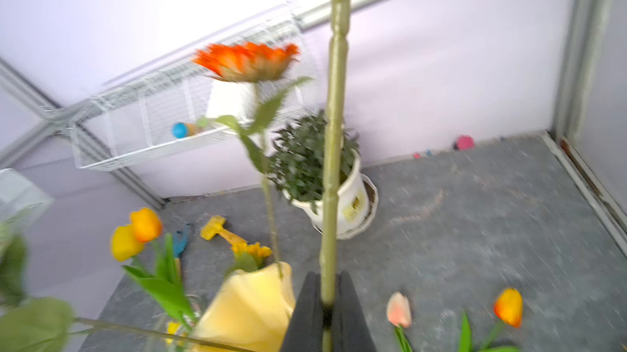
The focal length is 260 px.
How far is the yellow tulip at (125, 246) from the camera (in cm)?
35.2
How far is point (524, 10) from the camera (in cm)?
43.4
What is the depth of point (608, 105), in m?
0.45
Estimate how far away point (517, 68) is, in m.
0.49
